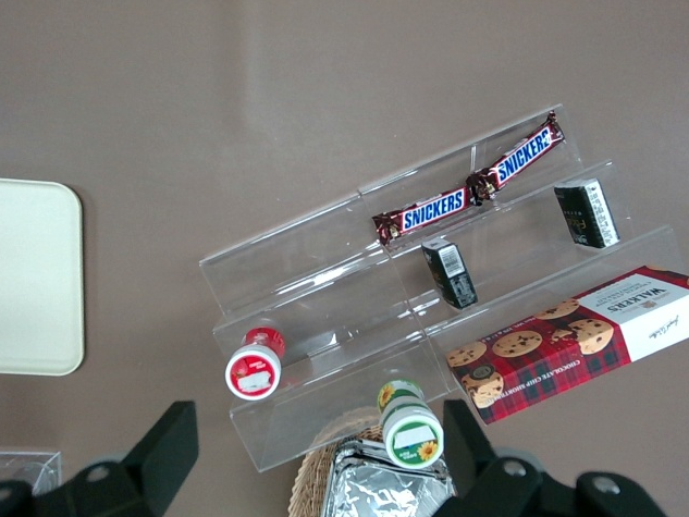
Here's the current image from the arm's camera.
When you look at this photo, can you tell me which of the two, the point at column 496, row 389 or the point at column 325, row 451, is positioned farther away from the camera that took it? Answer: the point at column 325, row 451
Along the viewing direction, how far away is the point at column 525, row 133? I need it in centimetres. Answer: 57.2 cm
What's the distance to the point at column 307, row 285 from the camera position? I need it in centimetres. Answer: 58.0 cm
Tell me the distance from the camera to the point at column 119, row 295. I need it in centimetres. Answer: 58.0 cm
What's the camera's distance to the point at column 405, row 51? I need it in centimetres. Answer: 55.4 cm
